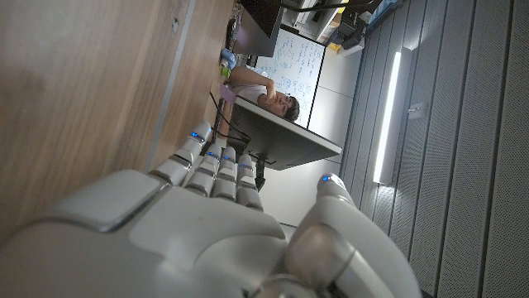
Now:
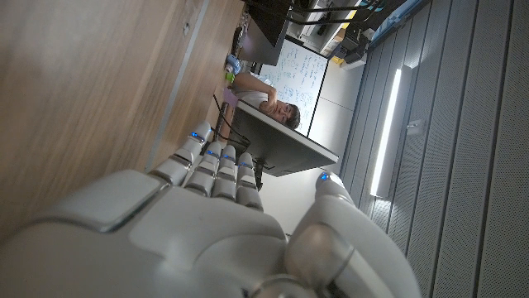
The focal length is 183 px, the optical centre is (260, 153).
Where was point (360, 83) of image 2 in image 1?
[359, 69]
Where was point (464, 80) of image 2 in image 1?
[466, 59]
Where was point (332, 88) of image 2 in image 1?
[331, 76]
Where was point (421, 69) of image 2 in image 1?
[422, 50]
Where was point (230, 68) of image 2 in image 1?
[225, 63]
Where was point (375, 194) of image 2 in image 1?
[378, 180]
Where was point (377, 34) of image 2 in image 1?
[374, 16]
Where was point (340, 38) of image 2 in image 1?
[337, 23]
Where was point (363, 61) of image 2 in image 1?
[361, 46]
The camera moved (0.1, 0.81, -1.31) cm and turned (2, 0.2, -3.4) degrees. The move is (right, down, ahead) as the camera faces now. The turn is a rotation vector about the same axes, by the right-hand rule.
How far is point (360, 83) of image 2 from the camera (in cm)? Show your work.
Same point in image 1: (359, 69)
Lens distortion: small, but non-square pixels can throw off triangulation
Depth by eye ≈ 245.3 cm
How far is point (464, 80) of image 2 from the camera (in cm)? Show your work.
Same point in image 1: (466, 59)
Lens distortion: small, but non-square pixels can throw off triangulation
Depth by eye ≈ 133.2 cm
